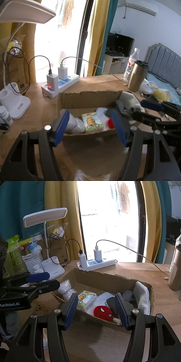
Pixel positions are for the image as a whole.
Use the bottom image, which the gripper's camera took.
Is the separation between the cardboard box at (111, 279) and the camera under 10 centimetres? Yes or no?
no

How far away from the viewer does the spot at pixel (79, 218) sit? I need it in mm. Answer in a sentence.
The range from the camera to the spot at pixel (79, 218) is 479 millimetres.

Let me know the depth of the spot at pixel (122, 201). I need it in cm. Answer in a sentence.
The spot at pixel (122, 201) sits 104 centimetres from the camera.

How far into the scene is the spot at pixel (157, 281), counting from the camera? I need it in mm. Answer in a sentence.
The z-distance from the camera to the spot at pixel (157, 281) is 270 millimetres.

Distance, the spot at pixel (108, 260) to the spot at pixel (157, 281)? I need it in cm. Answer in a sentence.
The vector from the spot at pixel (108, 260) to the spot at pixel (157, 281) has a length of 25 centimetres.

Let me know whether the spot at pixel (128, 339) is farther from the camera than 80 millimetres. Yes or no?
yes

